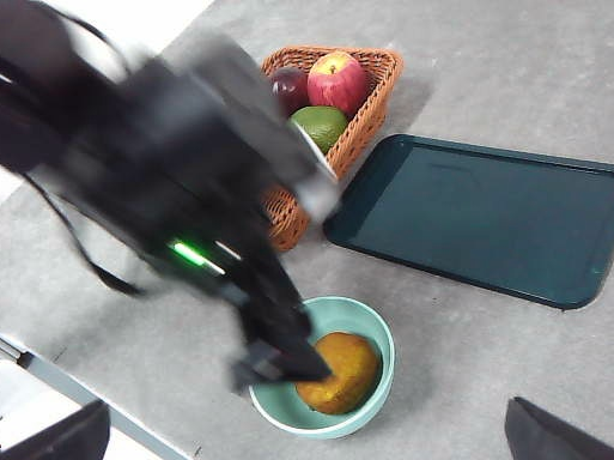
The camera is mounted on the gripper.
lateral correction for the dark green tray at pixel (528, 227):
Right.
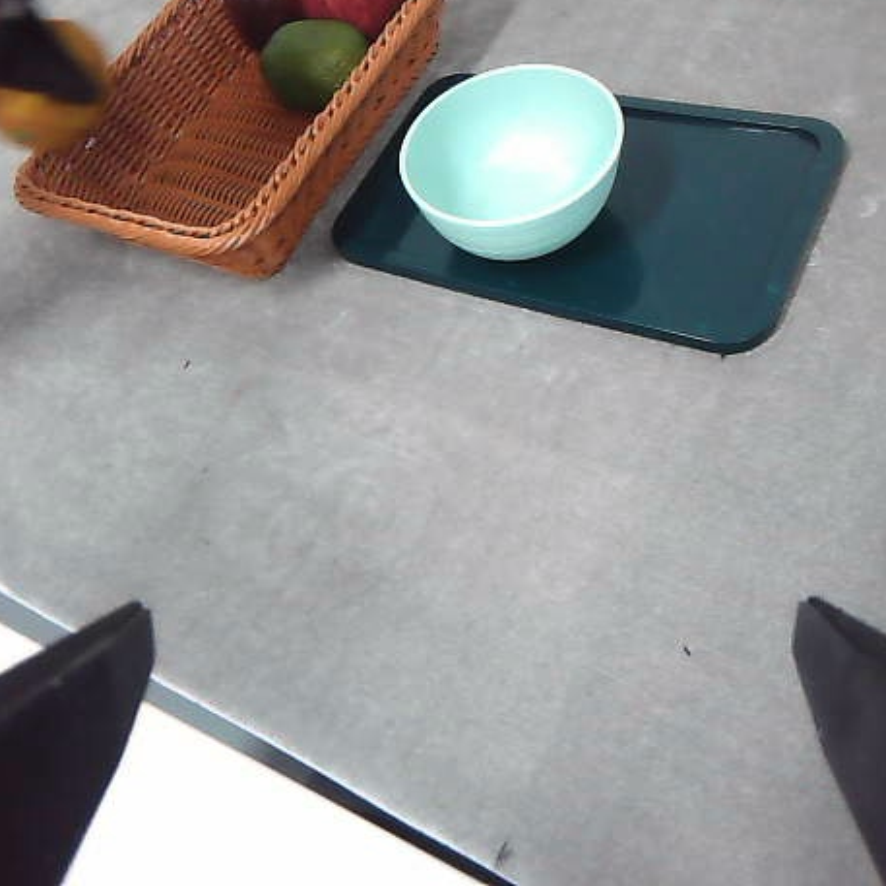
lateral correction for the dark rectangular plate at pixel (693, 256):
Right.
